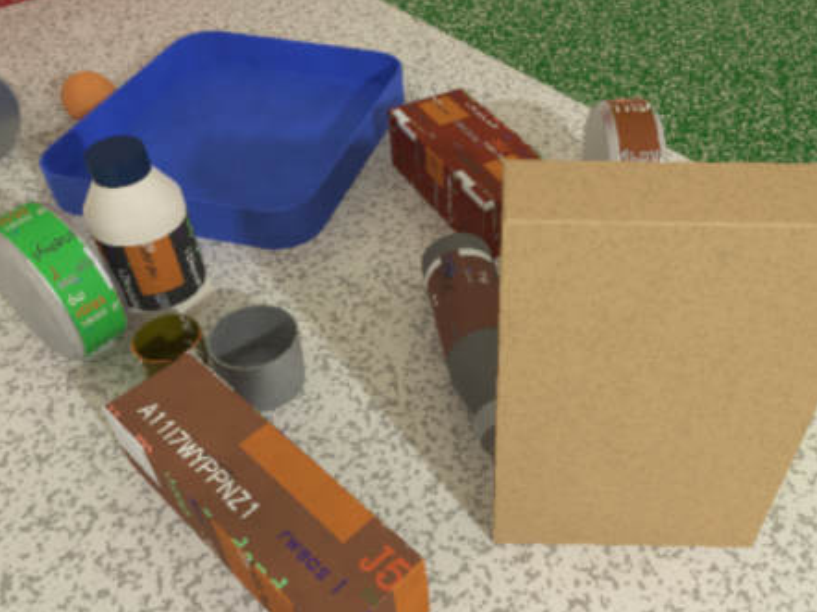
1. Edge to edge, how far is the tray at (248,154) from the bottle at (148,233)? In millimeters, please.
33 millimetres
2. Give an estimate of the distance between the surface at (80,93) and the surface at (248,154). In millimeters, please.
137 millimetres
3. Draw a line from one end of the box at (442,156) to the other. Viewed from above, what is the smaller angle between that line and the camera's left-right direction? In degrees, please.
62°
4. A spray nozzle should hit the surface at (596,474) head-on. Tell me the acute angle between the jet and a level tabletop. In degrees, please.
0°
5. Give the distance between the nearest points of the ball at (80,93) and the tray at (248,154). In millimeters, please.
6 millimetres
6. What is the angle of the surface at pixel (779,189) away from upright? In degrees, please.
90°
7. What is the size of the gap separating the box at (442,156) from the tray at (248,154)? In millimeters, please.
20 millimetres
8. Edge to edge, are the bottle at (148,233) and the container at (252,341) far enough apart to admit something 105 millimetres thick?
No
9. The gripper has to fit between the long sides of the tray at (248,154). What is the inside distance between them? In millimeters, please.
195 millimetres
